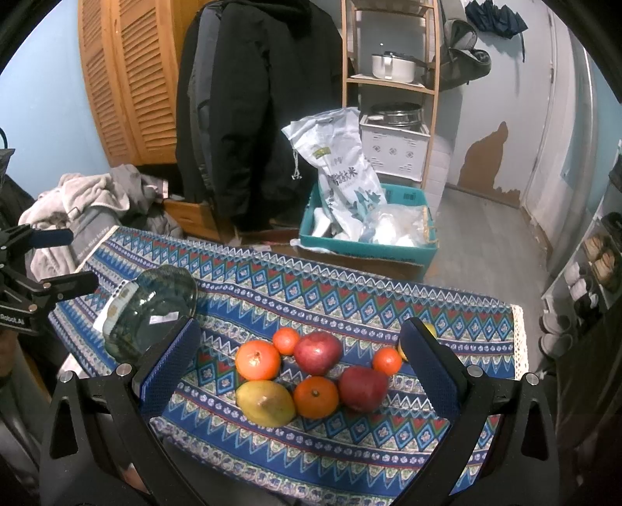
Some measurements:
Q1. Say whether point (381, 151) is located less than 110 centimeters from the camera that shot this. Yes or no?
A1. Yes

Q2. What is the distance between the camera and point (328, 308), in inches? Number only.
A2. 16.6

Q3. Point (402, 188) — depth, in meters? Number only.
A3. 0.695

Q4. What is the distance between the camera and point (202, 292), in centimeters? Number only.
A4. 46.6

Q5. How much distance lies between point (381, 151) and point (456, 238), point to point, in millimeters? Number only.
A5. 702

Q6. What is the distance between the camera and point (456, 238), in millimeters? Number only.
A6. 1044

